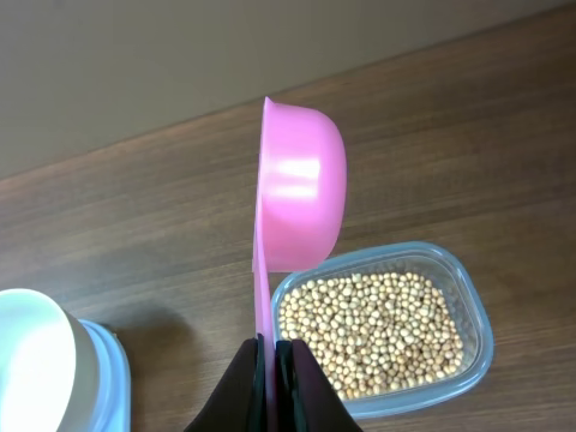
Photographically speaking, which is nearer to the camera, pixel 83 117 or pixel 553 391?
pixel 553 391

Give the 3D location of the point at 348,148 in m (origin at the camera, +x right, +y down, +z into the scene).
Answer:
(0.072, -0.081, 0.469)

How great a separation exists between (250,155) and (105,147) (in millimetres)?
232

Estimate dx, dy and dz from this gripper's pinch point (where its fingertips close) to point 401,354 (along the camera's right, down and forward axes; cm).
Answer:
(9.3, 7.6, 21.7)

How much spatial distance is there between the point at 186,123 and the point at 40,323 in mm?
312

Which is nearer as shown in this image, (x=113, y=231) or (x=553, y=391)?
(x=553, y=391)

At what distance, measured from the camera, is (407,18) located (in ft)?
1.58

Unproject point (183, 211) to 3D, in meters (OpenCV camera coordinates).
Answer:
(-0.129, -0.005, 0.475)

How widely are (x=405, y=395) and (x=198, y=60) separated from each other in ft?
1.38

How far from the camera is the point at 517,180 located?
40.6 cm

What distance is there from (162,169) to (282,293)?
281 millimetres

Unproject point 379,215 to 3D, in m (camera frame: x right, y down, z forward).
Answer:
(0.097, -0.001, 0.419)

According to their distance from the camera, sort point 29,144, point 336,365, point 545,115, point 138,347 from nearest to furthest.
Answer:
point 336,365 < point 138,347 < point 545,115 < point 29,144

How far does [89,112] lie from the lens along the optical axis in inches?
19.88

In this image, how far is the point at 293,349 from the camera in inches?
3.38

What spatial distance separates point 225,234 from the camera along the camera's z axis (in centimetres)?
44.8

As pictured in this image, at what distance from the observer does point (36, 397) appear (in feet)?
1.18

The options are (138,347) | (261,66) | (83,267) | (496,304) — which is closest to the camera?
(496,304)

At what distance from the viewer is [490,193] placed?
404mm

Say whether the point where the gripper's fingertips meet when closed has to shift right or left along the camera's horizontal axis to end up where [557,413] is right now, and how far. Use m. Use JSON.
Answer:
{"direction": "right", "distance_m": 0.213}

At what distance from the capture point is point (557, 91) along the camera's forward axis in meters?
0.45

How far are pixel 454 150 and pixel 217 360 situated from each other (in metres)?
0.34

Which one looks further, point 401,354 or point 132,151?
point 132,151

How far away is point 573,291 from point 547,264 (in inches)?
1.13

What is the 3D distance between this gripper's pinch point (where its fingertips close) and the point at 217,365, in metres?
0.31

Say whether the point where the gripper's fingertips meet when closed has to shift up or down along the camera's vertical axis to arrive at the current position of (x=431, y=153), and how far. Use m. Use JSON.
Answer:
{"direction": "up", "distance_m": 0.106}

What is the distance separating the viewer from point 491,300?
35.6 centimetres
